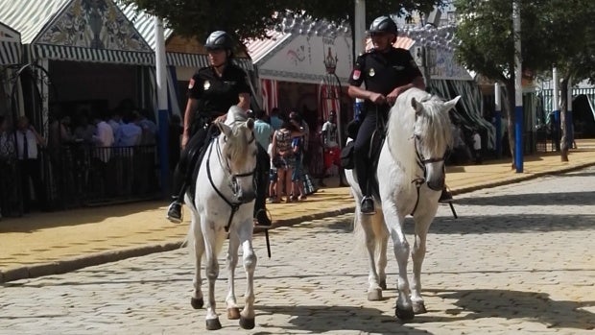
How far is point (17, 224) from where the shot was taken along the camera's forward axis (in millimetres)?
19062

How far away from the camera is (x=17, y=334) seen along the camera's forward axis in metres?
8.95

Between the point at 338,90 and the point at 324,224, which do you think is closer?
the point at 324,224

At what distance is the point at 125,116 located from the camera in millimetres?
24562

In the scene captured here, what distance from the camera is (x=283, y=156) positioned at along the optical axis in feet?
73.0

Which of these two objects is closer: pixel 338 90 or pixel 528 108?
pixel 338 90

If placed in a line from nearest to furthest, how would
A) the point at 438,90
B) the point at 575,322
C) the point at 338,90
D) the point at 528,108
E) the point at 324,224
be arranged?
the point at 575,322, the point at 324,224, the point at 338,90, the point at 438,90, the point at 528,108

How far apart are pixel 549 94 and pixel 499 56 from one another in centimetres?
2828

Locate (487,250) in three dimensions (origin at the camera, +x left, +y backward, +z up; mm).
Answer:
(-2447, -13906, -1066)

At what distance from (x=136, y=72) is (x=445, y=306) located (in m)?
17.3

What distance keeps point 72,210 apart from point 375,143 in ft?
42.7

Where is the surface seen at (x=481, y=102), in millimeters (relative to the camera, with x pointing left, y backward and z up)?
(-7209, -42250, 2560)

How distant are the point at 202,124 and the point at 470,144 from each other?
28.0 metres

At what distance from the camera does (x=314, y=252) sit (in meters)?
14.4

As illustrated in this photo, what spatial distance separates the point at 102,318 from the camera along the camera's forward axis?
965 cm

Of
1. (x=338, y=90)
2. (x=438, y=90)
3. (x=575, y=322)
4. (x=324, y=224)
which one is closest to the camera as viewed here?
(x=575, y=322)

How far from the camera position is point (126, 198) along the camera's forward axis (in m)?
23.6

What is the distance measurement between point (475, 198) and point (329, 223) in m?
5.87

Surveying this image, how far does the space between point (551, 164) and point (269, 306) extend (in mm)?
27196

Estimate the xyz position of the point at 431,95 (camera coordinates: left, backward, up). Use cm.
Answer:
(-113, -906, 61)

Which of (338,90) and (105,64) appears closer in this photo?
(105,64)

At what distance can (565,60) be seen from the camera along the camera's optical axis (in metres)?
34.1

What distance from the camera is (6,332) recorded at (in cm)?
908
